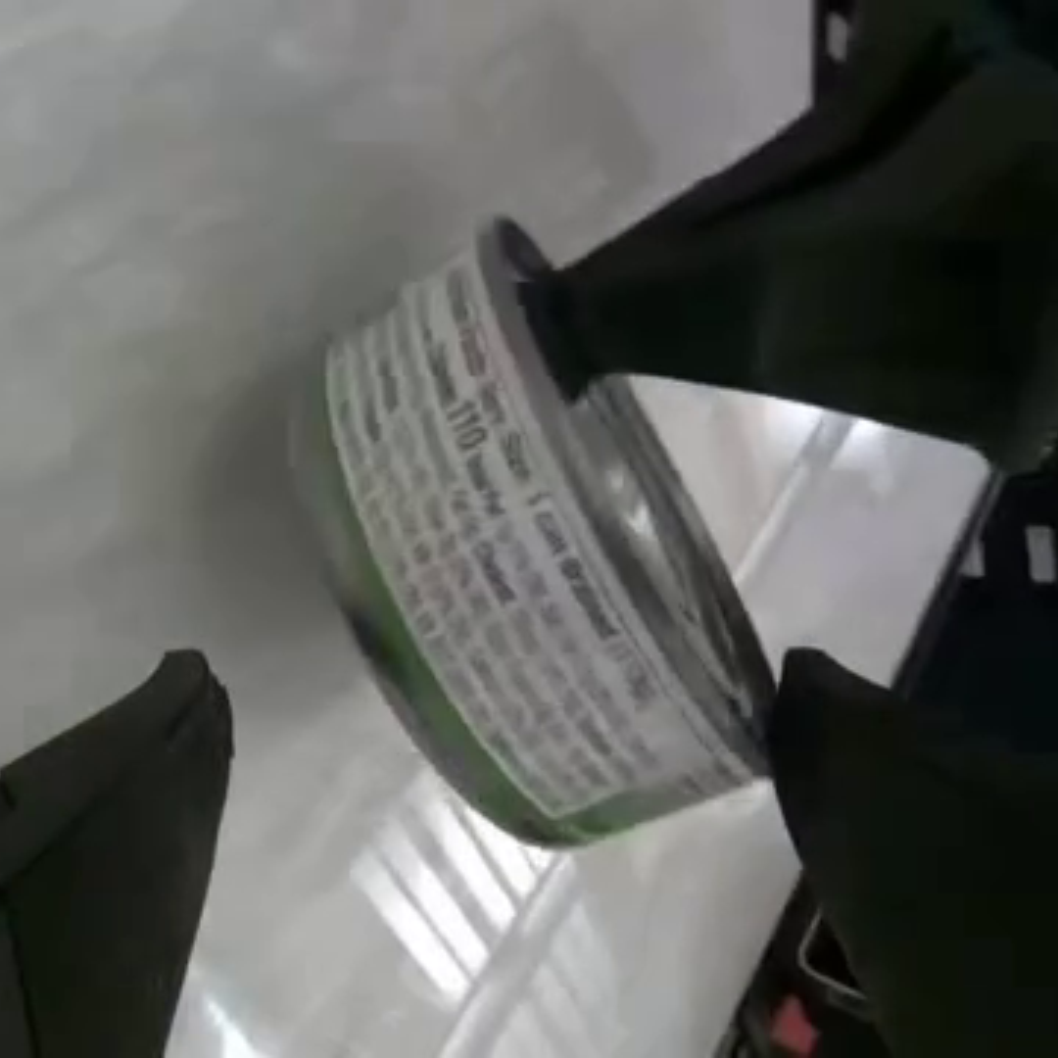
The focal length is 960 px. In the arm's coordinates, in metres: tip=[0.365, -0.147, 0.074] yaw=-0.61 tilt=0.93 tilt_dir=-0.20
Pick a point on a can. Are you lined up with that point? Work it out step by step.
Can: pixel (527, 571)
Where the gripper would land if it went straight down: (469, 701)
Gap right in the picture ≈ 0.001 m
Gap up in the picture ≈ 0.016 m
Picture right, in the arm's axes = (cos(yaw), sin(yaw)) = (cos(-0.61), sin(-0.61)) = (0.820, -0.573)
Picture up, in the arm's axes = (-sin(yaw), cos(yaw)) = (0.573, 0.820)
Move = gap right · picture right + gap up · picture up = 0.001 · (0.820, -0.573) + 0.016 · (0.573, 0.820) = (0.010, 0.013) m
New position = tip + move = (0.365, -0.147) + (0.010, 0.013) = (0.375, -0.134) m
Length of the move = √(0.010² + 0.013²) = 0.016 m
Lined up (within 0.02 m)? 0.016 < 0.02, so yes
